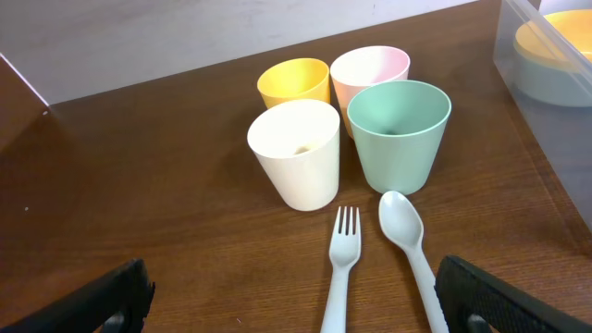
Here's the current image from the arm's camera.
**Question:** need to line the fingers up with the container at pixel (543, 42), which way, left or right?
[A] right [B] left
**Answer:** A

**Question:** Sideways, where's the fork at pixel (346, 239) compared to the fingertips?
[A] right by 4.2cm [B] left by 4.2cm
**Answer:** A

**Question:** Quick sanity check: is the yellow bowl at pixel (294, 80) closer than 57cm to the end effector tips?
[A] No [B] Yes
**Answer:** B

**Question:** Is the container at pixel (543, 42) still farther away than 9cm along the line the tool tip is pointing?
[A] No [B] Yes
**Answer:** B

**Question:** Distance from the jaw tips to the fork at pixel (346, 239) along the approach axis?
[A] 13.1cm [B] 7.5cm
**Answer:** A

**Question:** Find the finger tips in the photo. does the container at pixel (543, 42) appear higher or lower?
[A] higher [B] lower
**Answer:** A

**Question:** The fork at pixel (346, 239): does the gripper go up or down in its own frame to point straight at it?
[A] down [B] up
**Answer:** A

